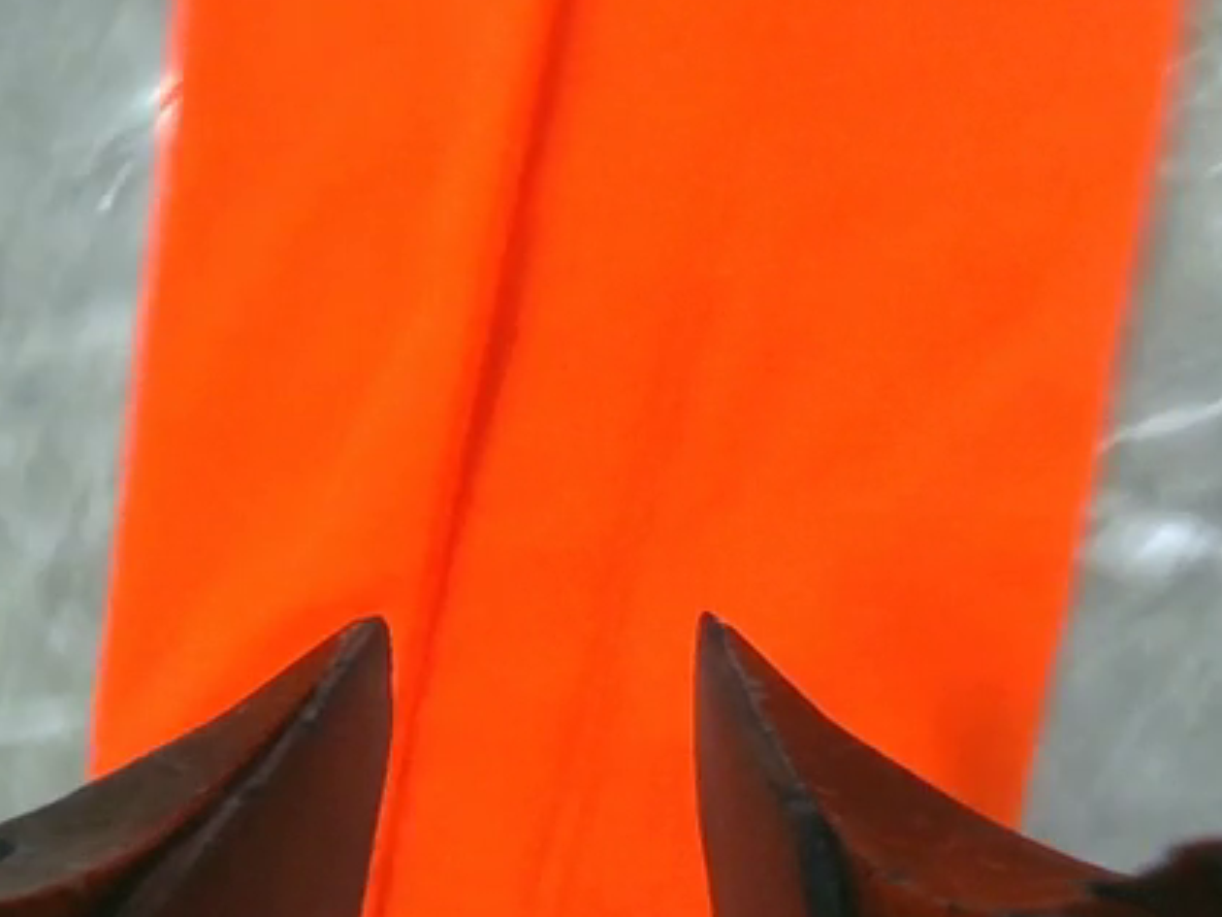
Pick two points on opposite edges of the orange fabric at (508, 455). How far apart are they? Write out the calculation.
Real size ≈ 24.3 cm
Edges: (134, 412), (1079, 521)
Size in the image = √((1079 - 134)² + (521 - 412)²) = 951 px
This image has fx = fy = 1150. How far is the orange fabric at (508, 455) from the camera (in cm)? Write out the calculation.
Distance from the camera = focal length × real size / size in the image = 1150 × 24.3 / 951 = 29.4 cm
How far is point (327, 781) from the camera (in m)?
0.114
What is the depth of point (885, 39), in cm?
25.7
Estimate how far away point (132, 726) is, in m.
0.321
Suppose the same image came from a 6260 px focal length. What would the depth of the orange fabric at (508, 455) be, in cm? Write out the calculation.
Distance from the camera = focal length × real size / size in the image = 6260 × 24.3 / 951 = 160.0 cm
